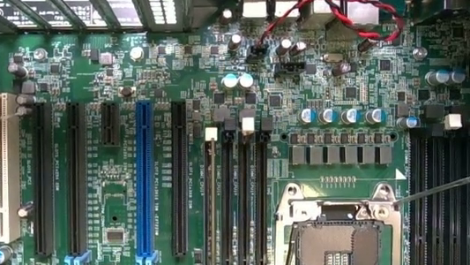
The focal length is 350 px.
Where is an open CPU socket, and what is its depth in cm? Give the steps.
Position in the image: (339, 263)
Opposite edges: (274, 259), (401, 260)
Size in the image = √((401 - 274)² + (260 - 259)²) = 127 px
True size ≈ 7.8 cm
Distance = focal length × true size / size in the image = 350 × 7.8 / 127 = 21.5 cm
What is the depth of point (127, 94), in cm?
20.8
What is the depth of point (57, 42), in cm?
21.0
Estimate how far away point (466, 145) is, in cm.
20.4
